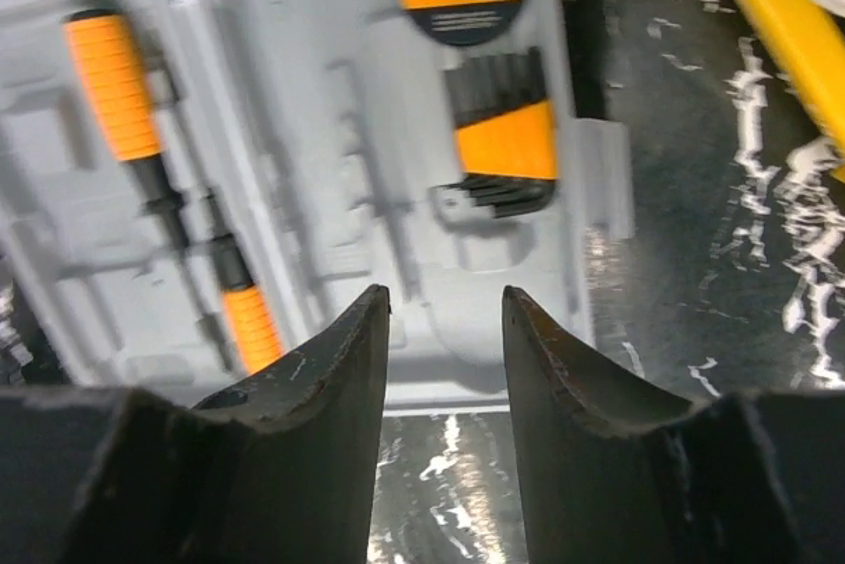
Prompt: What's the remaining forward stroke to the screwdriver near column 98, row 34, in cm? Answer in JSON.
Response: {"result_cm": 10}

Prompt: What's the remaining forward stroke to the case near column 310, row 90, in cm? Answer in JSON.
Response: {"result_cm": 10}

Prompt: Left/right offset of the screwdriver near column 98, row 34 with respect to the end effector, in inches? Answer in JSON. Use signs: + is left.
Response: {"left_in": 5}

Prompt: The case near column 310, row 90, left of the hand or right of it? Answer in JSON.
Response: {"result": "left"}

